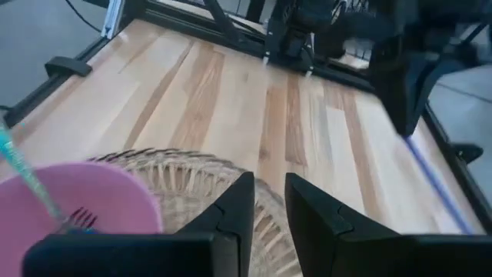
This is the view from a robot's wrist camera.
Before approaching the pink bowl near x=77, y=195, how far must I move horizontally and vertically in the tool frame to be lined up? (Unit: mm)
left 175 millimeters, then down 79 millimeters
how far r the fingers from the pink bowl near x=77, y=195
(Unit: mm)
approx. 220 millimeters
